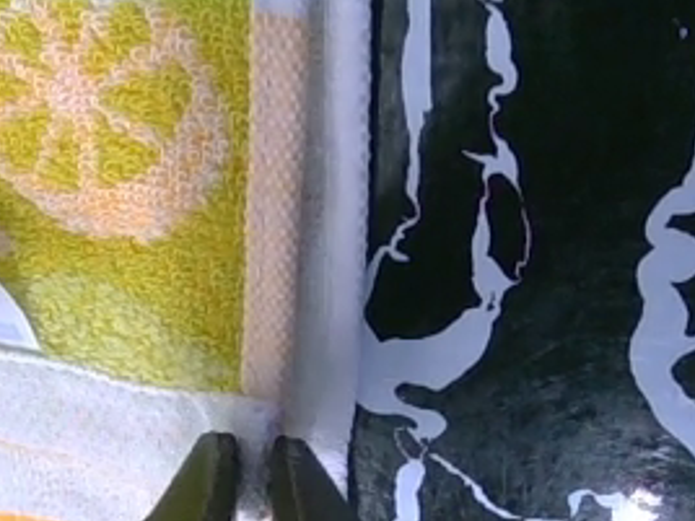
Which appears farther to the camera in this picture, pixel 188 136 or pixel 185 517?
pixel 188 136

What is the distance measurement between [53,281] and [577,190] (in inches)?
2.96

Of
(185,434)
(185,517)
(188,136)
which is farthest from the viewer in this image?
(185,434)

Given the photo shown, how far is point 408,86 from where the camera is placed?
126mm

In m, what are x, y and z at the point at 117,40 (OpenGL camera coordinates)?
(-0.029, 0.027, -0.126)

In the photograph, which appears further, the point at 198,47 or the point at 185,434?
the point at 185,434

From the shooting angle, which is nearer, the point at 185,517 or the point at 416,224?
the point at 185,517

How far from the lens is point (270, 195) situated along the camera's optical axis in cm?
13.1

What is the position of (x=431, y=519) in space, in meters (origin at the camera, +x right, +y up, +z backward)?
(0.013, -0.041, -0.160)

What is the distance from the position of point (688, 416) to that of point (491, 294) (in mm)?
31

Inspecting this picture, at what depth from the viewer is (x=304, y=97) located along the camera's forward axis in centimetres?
12.3

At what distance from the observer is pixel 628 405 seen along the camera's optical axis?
0.140 meters

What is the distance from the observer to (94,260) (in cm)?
14.4

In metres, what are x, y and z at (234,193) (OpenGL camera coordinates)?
(-0.015, 0.009, -0.132)

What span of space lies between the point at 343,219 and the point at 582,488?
5.4 centimetres

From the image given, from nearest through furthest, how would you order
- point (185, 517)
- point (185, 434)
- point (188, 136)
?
1. point (185, 517)
2. point (188, 136)
3. point (185, 434)

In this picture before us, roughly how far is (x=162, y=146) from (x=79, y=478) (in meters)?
0.068

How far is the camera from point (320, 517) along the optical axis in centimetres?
11.0

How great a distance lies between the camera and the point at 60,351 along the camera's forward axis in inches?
6.07

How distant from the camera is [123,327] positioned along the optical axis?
14.9 cm

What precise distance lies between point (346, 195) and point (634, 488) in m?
0.060

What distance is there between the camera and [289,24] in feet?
0.390

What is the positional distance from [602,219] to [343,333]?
0.038 m
